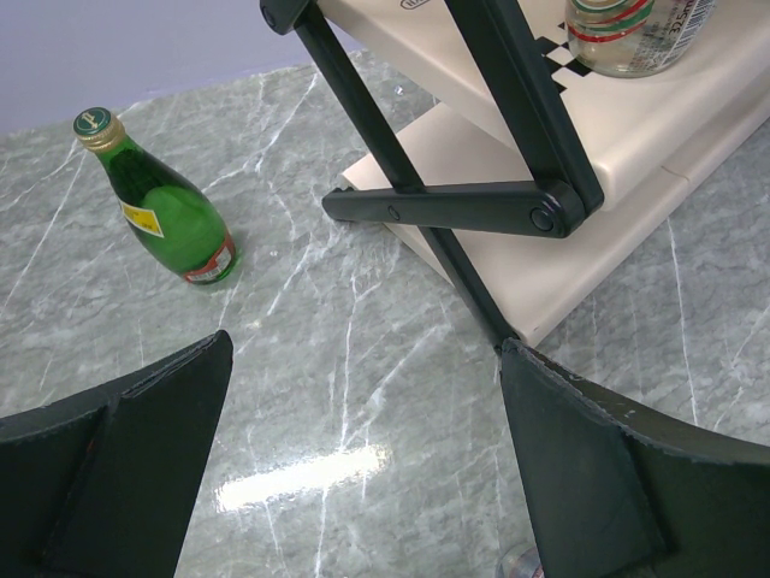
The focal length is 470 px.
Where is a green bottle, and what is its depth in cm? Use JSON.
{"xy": [172, 219], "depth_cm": 37.6}
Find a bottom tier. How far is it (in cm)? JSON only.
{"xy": [538, 279], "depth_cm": 40.6}
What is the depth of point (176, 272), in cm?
43.0
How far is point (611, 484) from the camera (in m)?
0.08
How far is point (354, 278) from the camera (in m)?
0.45
